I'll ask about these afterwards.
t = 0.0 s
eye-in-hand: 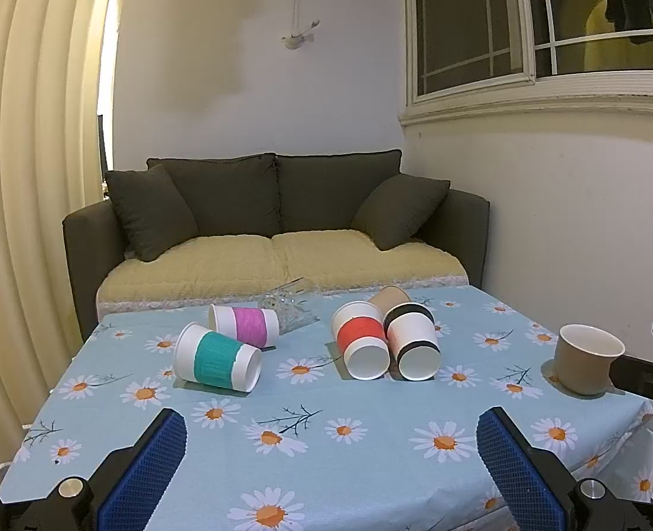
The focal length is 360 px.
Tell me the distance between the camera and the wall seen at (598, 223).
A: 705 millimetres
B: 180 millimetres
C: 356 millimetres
A: 705 millimetres
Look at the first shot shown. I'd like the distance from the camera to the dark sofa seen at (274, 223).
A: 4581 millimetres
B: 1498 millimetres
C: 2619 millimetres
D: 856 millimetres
B: 1498 millimetres
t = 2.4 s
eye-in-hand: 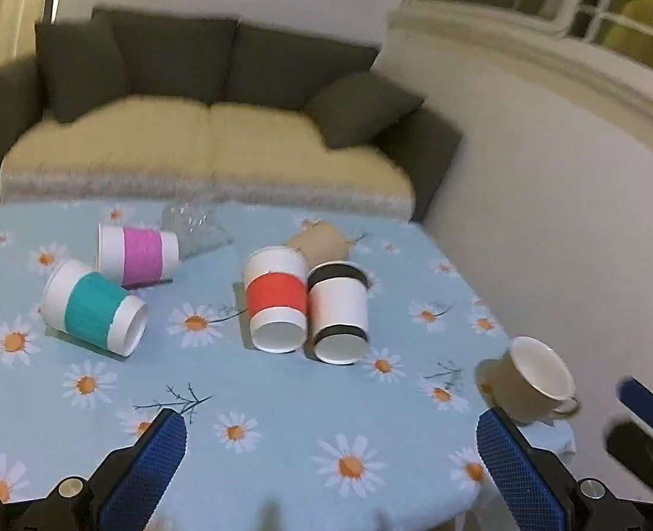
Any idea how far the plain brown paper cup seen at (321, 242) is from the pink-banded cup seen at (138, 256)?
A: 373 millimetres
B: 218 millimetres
B: 218 millimetres
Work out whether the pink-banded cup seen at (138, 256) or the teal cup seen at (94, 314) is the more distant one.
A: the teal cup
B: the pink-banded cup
B: the pink-banded cup
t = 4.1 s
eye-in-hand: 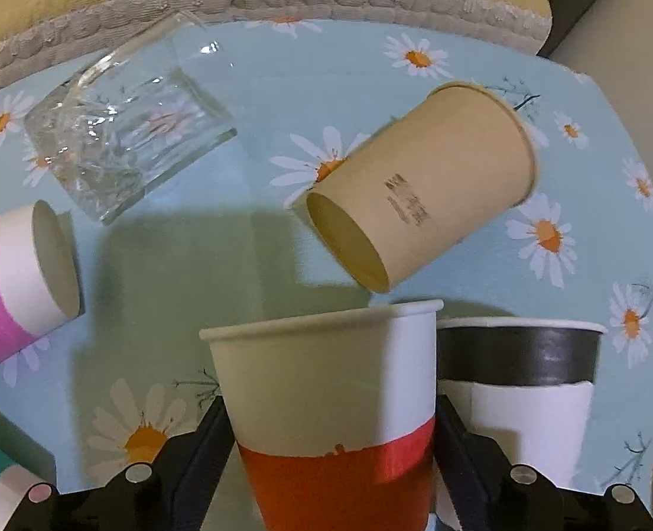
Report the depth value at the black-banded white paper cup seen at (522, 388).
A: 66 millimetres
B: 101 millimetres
B: 101 millimetres
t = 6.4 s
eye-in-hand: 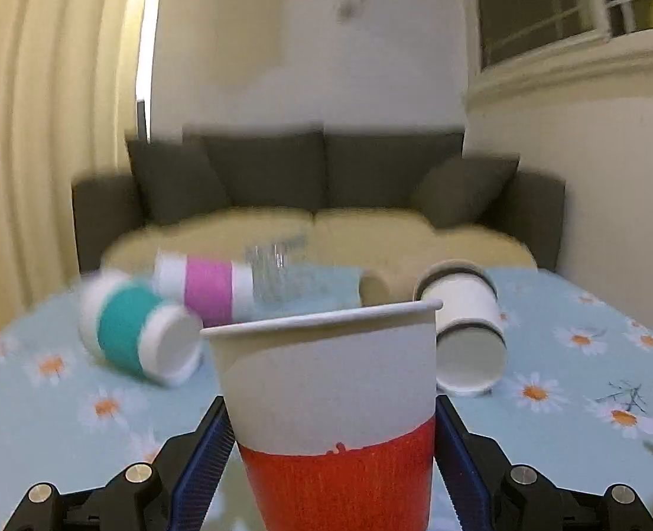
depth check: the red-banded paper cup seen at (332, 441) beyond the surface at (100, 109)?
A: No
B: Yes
A: No
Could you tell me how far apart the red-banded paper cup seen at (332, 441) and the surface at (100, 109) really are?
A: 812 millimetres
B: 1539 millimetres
B: 1539 millimetres
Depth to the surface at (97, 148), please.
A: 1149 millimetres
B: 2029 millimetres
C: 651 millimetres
A: 1149 millimetres
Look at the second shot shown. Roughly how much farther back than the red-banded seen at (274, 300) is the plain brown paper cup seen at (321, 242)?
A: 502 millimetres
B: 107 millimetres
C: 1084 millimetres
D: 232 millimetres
B: 107 millimetres
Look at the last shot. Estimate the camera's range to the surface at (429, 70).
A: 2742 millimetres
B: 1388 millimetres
B: 1388 millimetres
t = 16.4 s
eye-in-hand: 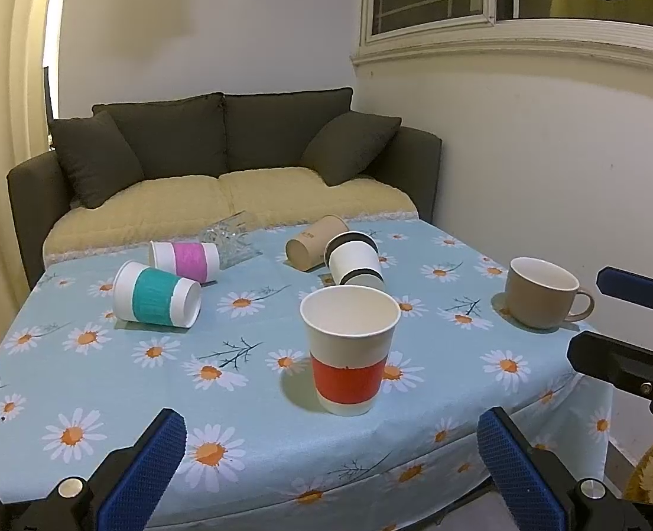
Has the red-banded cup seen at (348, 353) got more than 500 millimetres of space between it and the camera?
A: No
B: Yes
A: No
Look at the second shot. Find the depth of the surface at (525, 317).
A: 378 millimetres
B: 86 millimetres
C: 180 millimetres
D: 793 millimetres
D: 793 millimetres
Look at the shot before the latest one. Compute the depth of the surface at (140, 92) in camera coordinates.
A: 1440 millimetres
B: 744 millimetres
A: 1440 millimetres
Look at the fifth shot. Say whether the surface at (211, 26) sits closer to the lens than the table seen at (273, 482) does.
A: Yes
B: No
B: No
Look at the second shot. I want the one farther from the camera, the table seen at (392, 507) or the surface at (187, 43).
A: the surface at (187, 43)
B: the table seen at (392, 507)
A: the surface at (187, 43)
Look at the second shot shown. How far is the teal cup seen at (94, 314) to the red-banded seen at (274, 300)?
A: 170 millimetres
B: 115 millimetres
A: 170 millimetres
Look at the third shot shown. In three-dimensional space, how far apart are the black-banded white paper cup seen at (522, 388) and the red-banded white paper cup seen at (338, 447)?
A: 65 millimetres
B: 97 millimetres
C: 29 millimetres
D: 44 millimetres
A: 65 millimetres
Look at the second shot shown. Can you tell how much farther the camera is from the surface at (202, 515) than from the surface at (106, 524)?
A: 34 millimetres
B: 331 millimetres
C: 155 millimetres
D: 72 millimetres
C: 155 millimetres
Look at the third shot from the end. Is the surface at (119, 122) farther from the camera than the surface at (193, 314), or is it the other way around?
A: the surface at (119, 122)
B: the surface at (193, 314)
B: the surface at (193, 314)
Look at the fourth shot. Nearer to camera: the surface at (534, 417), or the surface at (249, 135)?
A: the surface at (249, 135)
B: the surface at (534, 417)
B: the surface at (534, 417)
